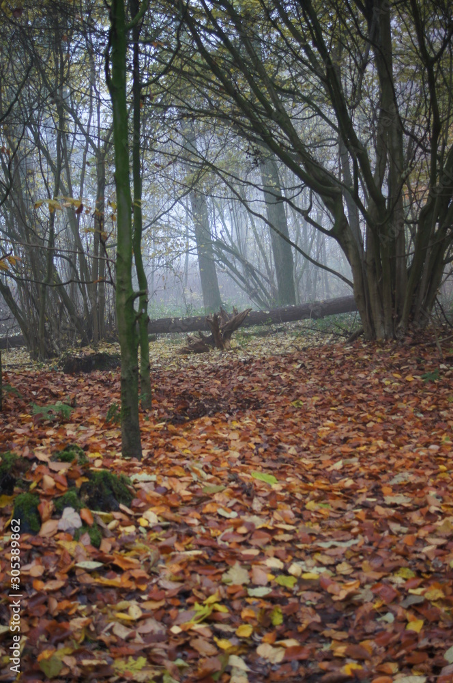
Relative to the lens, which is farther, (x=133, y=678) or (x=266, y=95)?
(x=266, y=95)

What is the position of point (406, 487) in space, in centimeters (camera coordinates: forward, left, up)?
(306, -106, -85)

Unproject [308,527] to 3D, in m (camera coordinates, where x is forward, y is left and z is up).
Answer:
(2.62, -0.41, -0.93)

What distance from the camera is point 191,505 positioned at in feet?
8.95

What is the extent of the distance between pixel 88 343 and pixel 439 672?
25.3 feet

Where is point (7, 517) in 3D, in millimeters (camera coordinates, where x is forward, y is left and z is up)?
(2254, 946, -758)

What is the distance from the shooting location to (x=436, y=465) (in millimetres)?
3361

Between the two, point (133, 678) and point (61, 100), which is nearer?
point (133, 678)

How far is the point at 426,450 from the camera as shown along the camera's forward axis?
143 inches

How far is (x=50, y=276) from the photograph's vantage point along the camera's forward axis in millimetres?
7477

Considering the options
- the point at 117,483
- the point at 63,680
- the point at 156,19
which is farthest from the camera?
the point at 156,19

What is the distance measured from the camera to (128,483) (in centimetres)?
274

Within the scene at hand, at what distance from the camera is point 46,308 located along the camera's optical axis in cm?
822

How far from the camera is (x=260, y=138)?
664 cm

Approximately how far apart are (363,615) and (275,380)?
394 centimetres

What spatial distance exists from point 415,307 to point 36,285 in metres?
5.53

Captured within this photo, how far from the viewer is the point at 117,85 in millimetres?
3029

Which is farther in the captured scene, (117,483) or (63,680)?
(117,483)

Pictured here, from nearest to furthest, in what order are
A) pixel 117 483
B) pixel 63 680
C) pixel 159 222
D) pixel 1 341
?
pixel 63 680
pixel 117 483
pixel 1 341
pixel 159 222

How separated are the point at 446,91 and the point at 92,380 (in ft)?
20.5

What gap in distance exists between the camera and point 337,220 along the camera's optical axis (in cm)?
695

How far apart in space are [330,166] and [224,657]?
18435 millimetres

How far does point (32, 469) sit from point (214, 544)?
3.08ft
